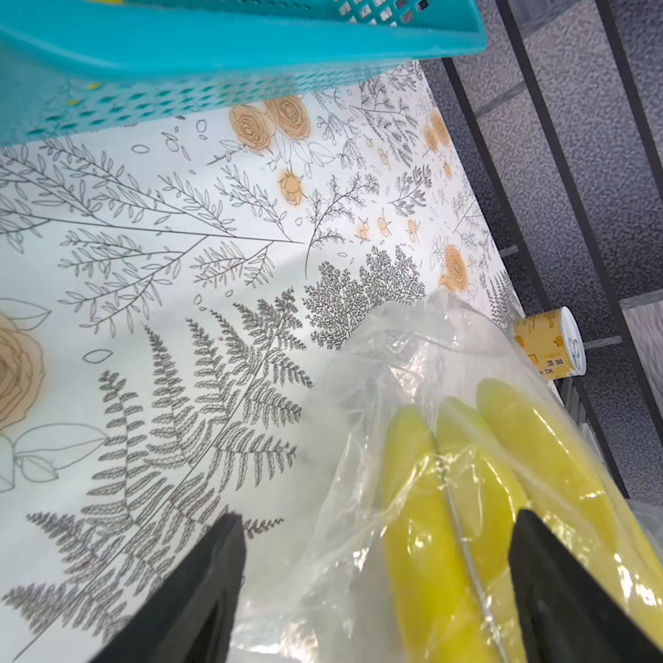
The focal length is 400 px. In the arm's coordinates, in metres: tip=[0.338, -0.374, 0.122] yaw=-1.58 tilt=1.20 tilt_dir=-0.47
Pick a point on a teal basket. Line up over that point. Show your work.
Teal basket: at (84, 55)
Where the gripper would land: (174, 537)
Offset right in the picture ≈ -0.083 m
Offset up in the picture ≈ 0.064 m
Picture right, in the arm's axes = (cos(yaw), sin(yaw)) = (cos(-1.58), sin(-1.58)) = (-0.009, -1.000)
Picture up, in the arm's axes = (-sin(yaw), cos(yaw)) = (1.000, -0.009)
Move = offset right × picture right + offset up × picture up = -0.083 × (-0.009, -1.000) + 0.064 × (1.000, -0.009) = (0.065, 0.082) m
New position = tip + move = (0.338, -0.374) + (0.065, 0.082) = (0.403, -0.292) m
Length of the move = √(0.065² + 0.082²) = 0.105 m
Already lined up (within 0.02 m)? 0.105 ≥ 0.02, so no
